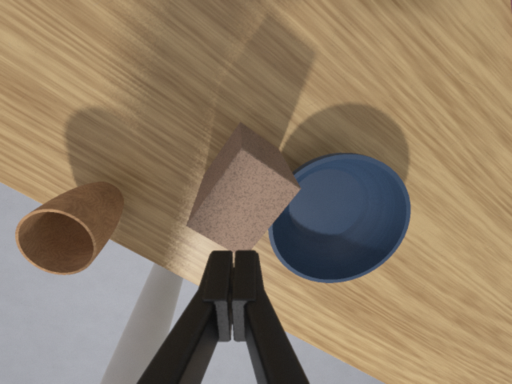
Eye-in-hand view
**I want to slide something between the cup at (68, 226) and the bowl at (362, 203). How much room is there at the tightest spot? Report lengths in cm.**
15.4 cm.

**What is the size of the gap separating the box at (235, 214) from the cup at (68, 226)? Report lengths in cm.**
8.8 cm.

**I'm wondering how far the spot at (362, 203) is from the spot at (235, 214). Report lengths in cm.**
19.8 cm.

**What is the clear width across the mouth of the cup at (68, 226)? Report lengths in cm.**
6.0 cm.

